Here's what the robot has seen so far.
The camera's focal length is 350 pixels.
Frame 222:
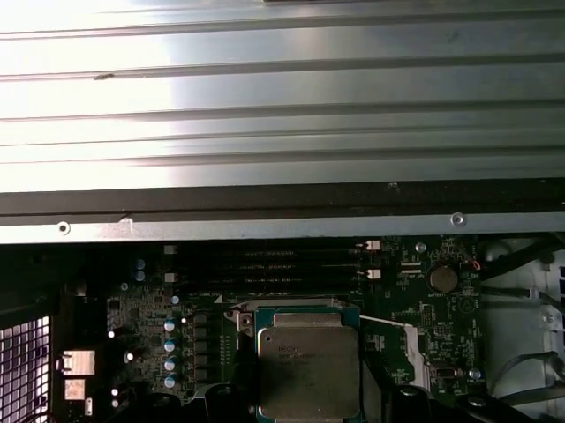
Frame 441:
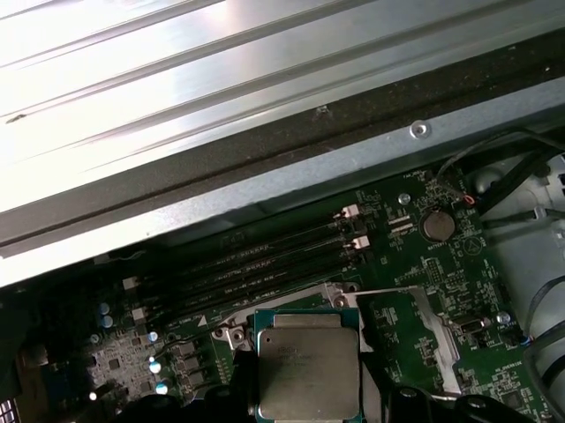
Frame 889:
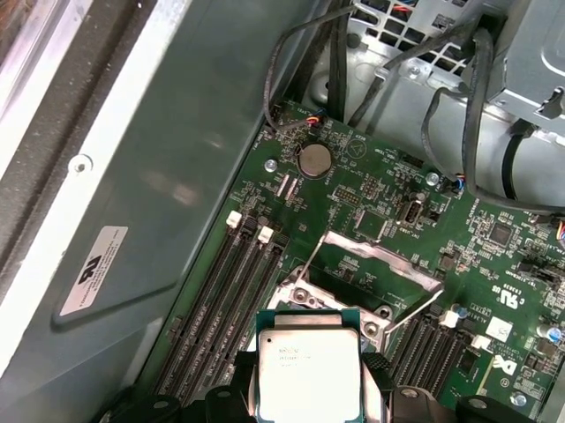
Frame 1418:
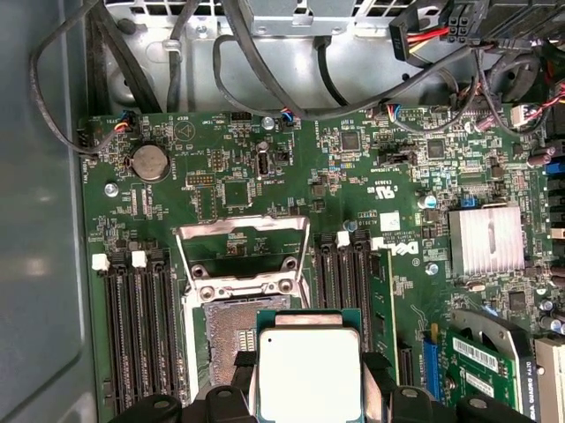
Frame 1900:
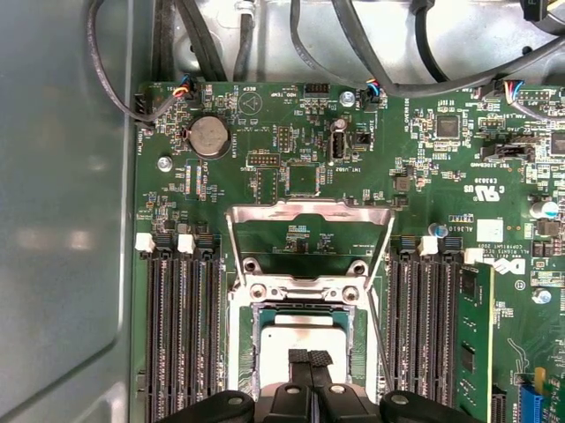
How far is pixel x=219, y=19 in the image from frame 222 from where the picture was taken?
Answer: 30.7 centimetres
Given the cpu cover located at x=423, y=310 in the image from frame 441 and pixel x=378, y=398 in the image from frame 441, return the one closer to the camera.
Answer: Pixel x=378, y=398 in the image from frame 441
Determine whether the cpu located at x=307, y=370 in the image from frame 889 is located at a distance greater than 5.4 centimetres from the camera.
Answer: Yes
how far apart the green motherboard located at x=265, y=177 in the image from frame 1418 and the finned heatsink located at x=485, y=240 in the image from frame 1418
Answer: 14.6 centimetres
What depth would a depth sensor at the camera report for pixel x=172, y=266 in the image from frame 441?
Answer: 23.8 centimetres
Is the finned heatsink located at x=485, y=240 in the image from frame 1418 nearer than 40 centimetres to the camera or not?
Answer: Yes
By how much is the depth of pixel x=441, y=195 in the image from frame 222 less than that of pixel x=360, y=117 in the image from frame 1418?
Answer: 10.5 centimetres
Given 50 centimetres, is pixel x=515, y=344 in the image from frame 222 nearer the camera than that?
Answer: Yes
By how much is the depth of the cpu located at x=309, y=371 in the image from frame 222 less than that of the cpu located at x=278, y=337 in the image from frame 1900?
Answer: 2.8 centimetres
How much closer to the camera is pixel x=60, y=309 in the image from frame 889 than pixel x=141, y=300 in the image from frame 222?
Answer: 16.7 centimetres
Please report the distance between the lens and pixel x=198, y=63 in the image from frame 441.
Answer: 27.2 centimetres
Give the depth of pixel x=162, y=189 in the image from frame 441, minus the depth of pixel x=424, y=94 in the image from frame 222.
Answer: -21.1 centimetres
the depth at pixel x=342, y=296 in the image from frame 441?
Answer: 22.7 centimetres
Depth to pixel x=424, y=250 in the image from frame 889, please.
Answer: 21.4 centimetres
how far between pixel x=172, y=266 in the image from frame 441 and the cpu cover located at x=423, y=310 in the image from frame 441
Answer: 17.0 centimetres
